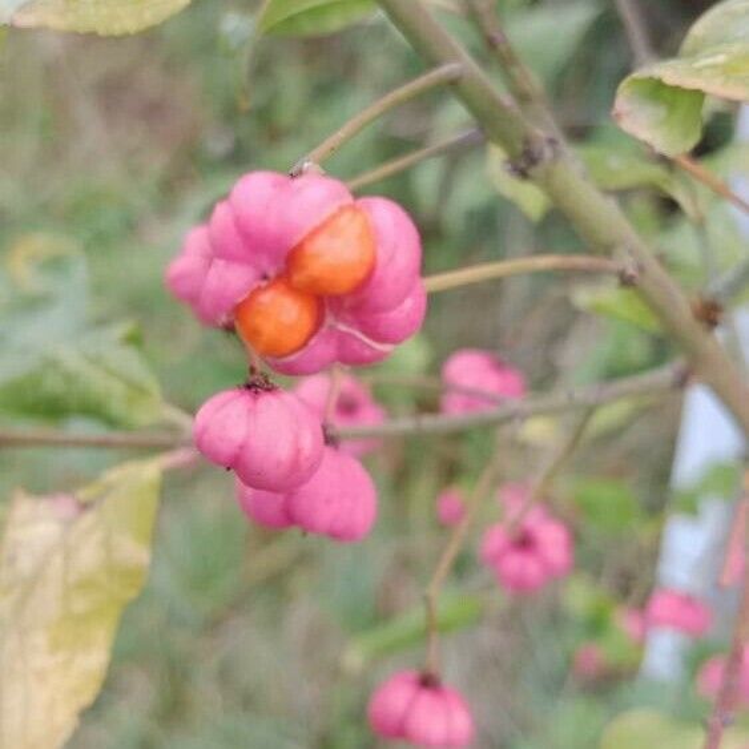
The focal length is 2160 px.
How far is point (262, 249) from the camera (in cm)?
16.2
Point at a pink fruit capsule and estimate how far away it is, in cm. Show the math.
Location: (261, 435)
Edges: (198, 411), (321, 459)
Size in pixels = √((321 − 198)² + (459 − 411)²) = 132 px
Real size ≈ 1.0 cm
Depth = focal length × real size / size in pixels = 2160 × 1.0 / 132 = 16.4 cm
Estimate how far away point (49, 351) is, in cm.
23.7
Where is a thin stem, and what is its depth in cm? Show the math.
Location: (530, 405)
Edges: (341, 437), (684, 378)
Size in pixels = √((684 − 341)² + (437 − 378)²) = 348 px
Real size ≈ 3.5 cm
Depth = focal length × real size / size in pixels = 2160 × 3.5 / 348 = 21.7 cm
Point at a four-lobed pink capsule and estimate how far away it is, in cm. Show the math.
Location: (421, 712)
Edges: (371, 697), (474, 728)
Size in pixels = √((474 − 371)² + (728 − 697)²) = 108 px
Real size ≈ 1.2 cm
Depth = focal length × real size / size in pixels = 2160 × 1.2 / 108 = 24.0 cm
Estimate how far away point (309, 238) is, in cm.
15.9
